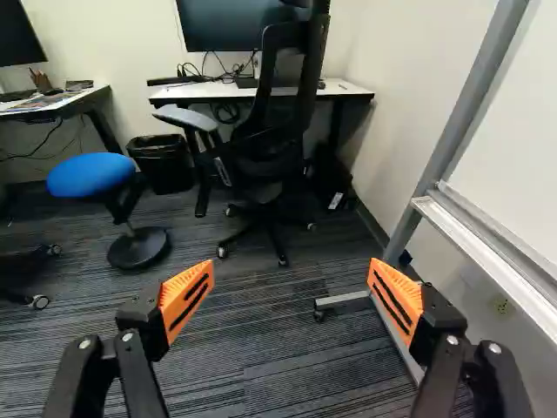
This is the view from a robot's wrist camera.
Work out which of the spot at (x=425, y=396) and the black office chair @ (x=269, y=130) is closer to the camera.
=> The spot at (x=425, y=396).
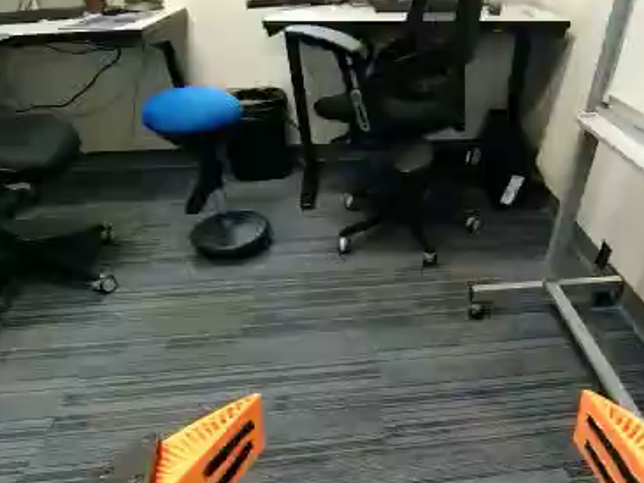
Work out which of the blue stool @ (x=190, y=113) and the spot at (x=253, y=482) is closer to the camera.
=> The spot at (x=253, y=482).
